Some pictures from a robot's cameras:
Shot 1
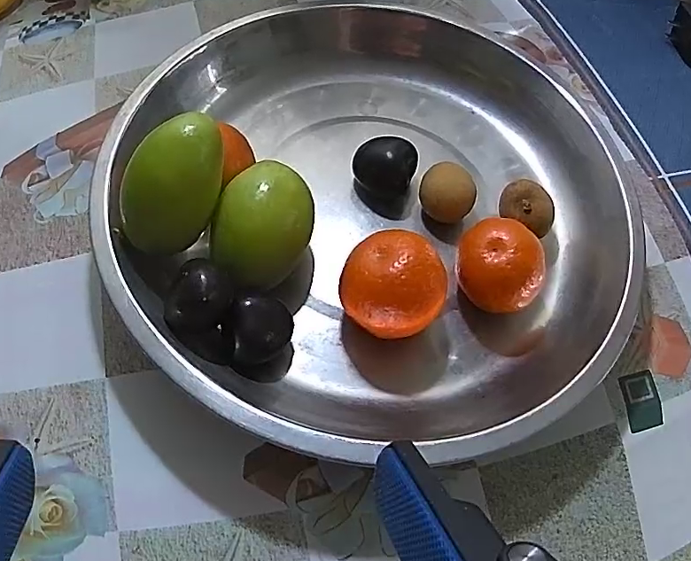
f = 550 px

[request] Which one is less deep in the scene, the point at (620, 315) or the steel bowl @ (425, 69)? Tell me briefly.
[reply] Looks like the point at (620, 315).
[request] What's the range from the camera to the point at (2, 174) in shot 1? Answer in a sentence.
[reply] The depth is 9.5 in.
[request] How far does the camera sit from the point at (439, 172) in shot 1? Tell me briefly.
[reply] Around 9.1 in.
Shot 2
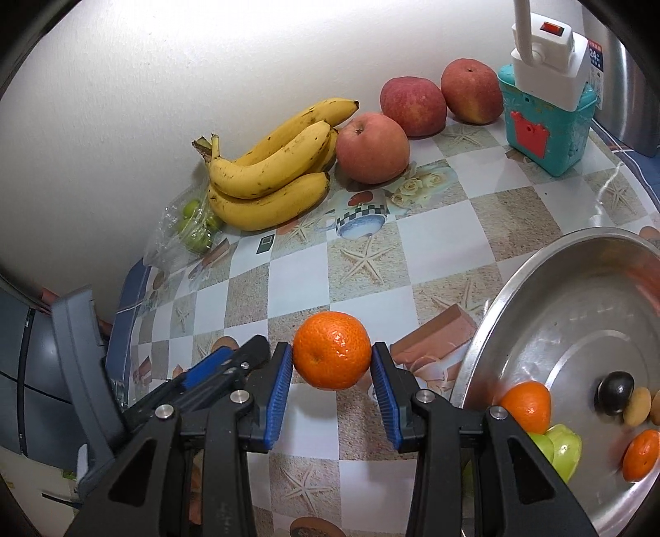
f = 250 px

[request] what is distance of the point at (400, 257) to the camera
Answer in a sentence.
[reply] The point at (400, 257) sits about 7.5 in away.
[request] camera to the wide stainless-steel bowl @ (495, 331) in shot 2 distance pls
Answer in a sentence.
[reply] It's roughly 4.5 in from the lens.
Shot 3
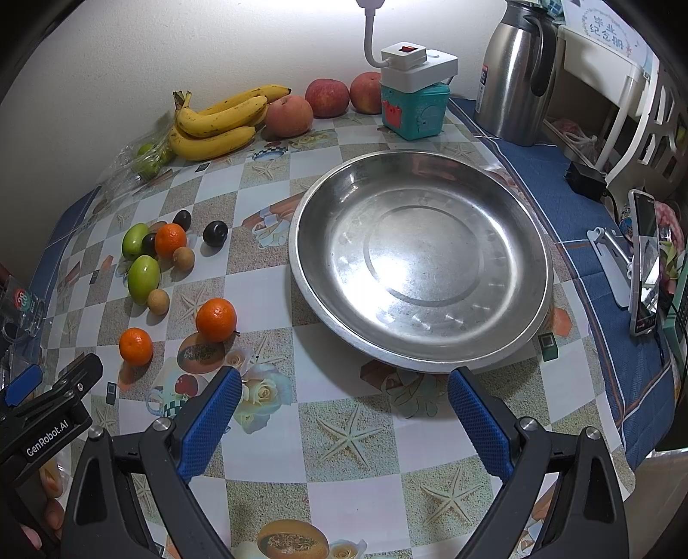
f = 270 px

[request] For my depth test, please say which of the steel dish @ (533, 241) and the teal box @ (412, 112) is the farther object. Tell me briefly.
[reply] the teal box
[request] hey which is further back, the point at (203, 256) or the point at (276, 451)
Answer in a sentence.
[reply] That would be the point at (203, 256).
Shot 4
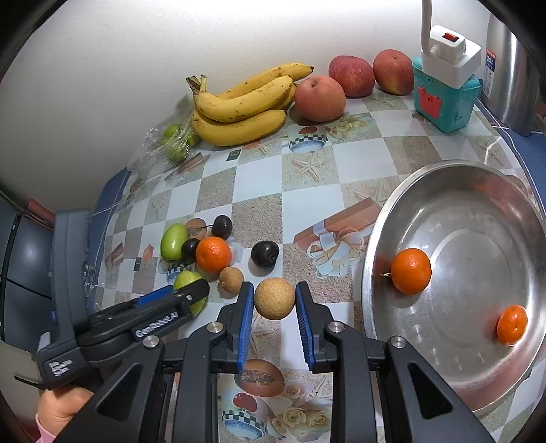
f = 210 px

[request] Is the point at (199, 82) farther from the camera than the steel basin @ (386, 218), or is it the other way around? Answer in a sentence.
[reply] The point at (199, 82) is further away.
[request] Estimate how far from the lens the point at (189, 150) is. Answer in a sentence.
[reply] The depth is 14.1 in.
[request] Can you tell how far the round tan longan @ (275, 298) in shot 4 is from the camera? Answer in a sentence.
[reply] The depth is 4.4 in.
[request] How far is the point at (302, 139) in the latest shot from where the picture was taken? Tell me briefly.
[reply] Maybe 10.2 in.
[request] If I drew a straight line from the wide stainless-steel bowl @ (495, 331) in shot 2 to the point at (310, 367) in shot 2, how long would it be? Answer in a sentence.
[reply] I get 3.9 in.
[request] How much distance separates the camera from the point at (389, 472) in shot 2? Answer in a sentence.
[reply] Its depth is about 5.2 in.
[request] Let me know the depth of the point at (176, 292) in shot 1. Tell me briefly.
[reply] 7.1 in.
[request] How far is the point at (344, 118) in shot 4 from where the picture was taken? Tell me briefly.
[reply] 9.9 in or so.
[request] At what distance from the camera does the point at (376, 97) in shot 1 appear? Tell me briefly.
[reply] Estimated at 10.9 in.
